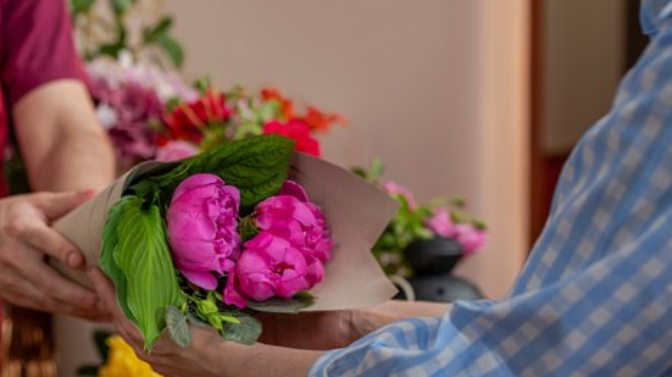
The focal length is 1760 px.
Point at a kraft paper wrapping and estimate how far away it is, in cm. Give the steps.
Location: (321, 187)
Edges: (59, 219), (376, 236)
Apparent size = √((376 - 59)² + (236 - 219)²) = 317 px
Physical size ≈ 29.7 cm
Depth = focal length · physical size / apparent size = 1760 · 29.7 / 317 = 164.9 cm
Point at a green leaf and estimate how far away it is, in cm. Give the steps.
Location: (146, 269)
Edges: (135, 199), (151, 348)
Apparent size = √((151 - 135)² + (348 - 199)²) = 150 px
Physical size ≈ 13.2 cm
Depth = focal length · physical size / apparent size = 1760 · 13.2 / 150 = 154.9 cm
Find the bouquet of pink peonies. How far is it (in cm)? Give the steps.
Location: (233, 239)
Edges: (66, 236), (383, 228)
Apparent size = √((383 - 66)² + (236 - 228)²) = 317 px
Physical size ≈ 28.5 cm
Depth = focal length · physical size / apparent size = 1760 · 28.5 / 317 = 158.2 cm
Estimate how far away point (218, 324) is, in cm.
154.2
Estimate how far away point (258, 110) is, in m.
2.390
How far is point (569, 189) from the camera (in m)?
1.334
